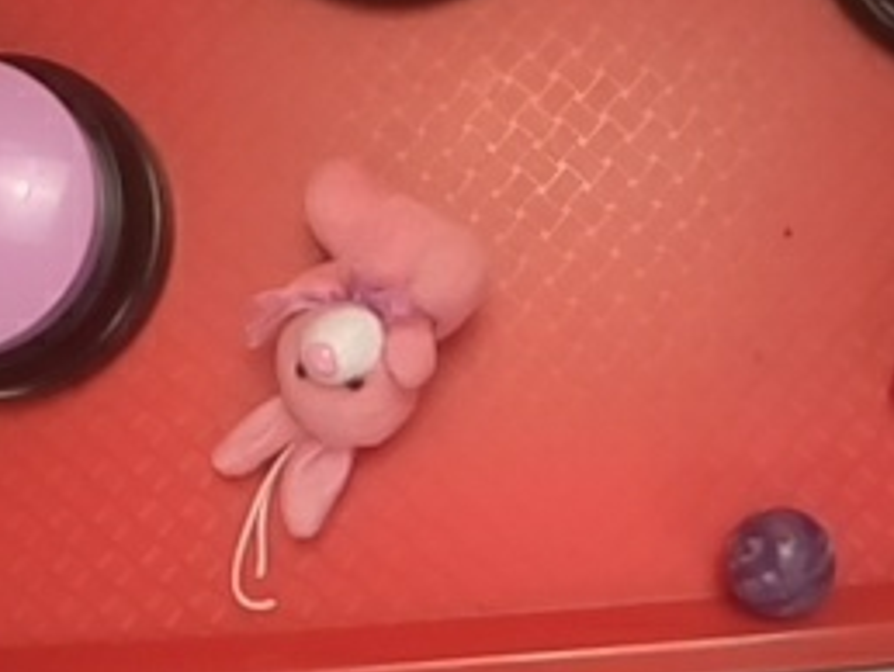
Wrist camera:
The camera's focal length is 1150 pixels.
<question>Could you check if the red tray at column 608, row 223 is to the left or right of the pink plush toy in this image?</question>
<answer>right</answer>
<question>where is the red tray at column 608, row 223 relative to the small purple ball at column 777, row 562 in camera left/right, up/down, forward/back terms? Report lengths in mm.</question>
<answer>39 millimeters left, then 84 millimeters up, then 17 millimeters forward</answer>
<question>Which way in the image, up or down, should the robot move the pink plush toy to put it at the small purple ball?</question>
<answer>down</answer>
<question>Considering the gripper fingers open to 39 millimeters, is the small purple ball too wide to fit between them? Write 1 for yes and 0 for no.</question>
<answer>0</answer>
